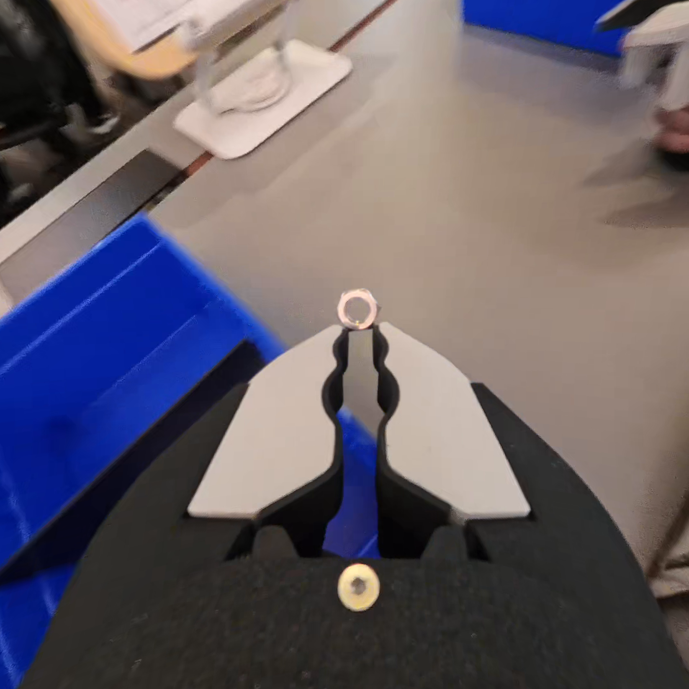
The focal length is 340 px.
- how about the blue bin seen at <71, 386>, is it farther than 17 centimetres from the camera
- yes
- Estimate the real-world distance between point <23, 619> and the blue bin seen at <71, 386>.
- ~17.4 centimetres
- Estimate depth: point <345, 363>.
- ~12.1 centimetres
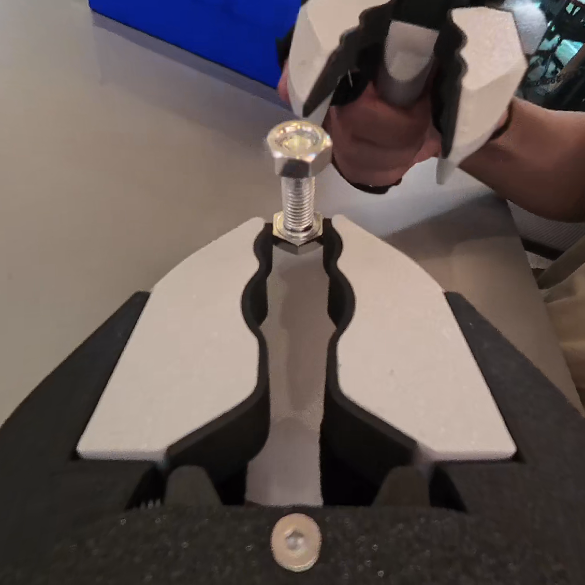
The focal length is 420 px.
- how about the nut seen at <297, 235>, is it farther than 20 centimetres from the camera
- no
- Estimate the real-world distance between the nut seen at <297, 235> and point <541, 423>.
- ~8.4 centimetres
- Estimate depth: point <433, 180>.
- ~39.3 centimetres
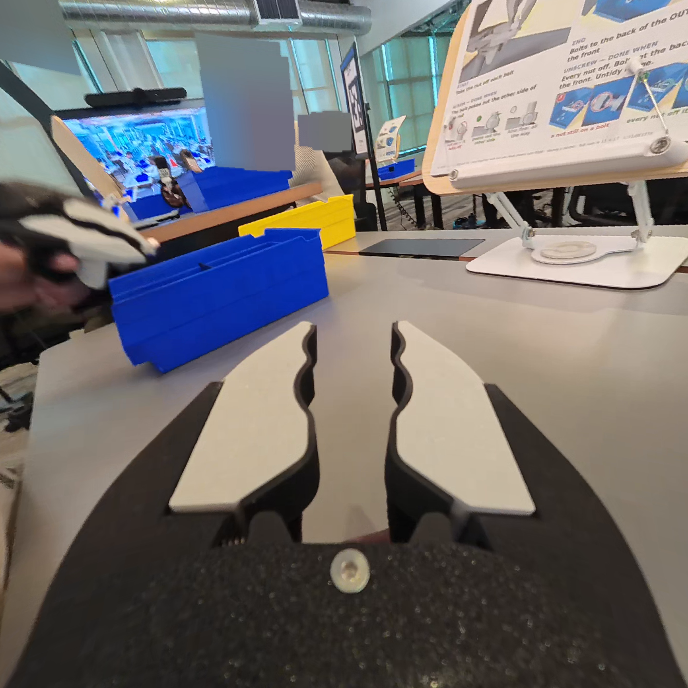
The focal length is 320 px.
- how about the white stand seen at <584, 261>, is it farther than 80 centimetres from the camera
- no
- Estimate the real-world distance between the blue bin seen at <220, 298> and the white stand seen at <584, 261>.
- ~46.1 centimetres
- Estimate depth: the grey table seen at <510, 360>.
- ~27.1 centimetres
